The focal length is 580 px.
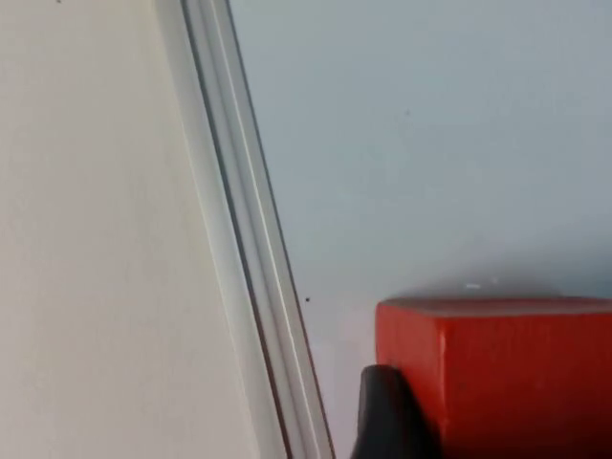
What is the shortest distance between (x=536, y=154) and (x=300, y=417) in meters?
0.098

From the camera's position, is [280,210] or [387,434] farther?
[280,210]

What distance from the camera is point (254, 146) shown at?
156 mm

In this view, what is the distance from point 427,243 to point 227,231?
5.5 cm

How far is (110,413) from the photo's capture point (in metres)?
0.152

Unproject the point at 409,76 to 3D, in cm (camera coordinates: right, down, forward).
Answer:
(2.8, -4.6, 16.3)

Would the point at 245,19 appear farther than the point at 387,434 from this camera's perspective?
Yes

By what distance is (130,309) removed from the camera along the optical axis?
0.154 meters

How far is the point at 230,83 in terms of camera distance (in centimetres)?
15.6

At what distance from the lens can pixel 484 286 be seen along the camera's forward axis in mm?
163

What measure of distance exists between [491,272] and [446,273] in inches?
0.51

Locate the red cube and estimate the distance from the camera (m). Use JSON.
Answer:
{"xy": [497, 377], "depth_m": 0.087}

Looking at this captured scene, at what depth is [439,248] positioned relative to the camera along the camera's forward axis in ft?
0.531

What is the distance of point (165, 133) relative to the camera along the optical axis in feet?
0.513

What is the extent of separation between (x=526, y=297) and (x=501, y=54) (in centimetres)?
6.9

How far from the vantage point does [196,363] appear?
155 mm

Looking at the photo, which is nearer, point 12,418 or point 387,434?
point 387,434

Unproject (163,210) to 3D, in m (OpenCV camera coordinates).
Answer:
(-0.039, -0.008, 0.156)
